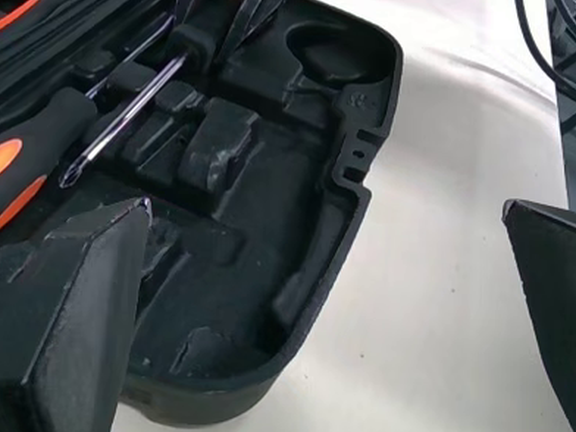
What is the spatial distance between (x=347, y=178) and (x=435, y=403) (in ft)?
0.287

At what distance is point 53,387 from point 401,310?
6.28 inches

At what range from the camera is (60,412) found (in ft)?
0.212

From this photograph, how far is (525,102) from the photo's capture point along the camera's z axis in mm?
351

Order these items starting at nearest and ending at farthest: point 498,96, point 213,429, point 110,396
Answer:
point 110,396, point 213,429, point 498,96

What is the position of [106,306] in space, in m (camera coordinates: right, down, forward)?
(-0.025, 0.012, 0.080)

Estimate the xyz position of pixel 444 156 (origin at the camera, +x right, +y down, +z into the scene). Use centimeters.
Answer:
(7.7, -2.9, 28.5)

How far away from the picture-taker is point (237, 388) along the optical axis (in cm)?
15.1

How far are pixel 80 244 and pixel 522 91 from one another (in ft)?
1.121

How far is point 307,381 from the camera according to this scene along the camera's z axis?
178 millimetres

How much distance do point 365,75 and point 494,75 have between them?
0.115m

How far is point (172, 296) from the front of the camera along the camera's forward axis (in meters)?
0.183

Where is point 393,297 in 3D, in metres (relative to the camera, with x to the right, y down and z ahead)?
(0.038, 0.029, 0.210)

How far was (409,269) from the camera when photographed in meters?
0.223

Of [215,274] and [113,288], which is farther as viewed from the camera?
[215,274]

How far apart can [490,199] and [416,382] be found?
115 mm

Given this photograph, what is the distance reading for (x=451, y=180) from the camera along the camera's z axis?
272 millimetres

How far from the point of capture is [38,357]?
6.0cm

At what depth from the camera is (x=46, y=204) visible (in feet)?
0.651

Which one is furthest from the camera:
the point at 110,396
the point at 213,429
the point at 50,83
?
the point at 50,83

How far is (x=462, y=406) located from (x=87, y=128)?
16.3 centimetres

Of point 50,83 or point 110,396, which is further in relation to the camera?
point 50,83

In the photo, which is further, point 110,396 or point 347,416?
point 347,416
